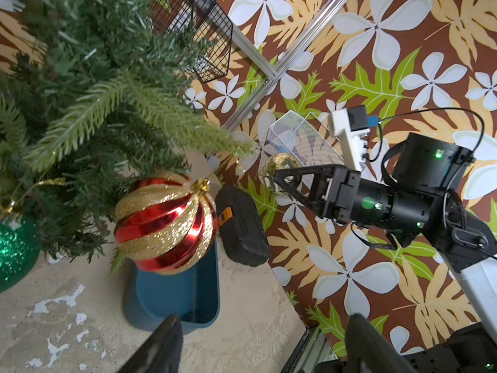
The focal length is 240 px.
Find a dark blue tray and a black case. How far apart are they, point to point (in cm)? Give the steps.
Dark blue tray: at (185, 294), depth ≈ 49.4 cm
Black case: at (242, 231), depth ≈ 67.9 cm
Gap in the image plane ≈ 13.6 cm
Depth gap = 67.9 − 49.4 = 18.5 cm
Distance = √(gap in the image plane² + depth gap²) = √(13.6² + 18.5²) = 23.0 cm
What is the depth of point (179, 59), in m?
0.225
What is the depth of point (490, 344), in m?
0.367
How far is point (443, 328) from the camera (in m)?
0.635
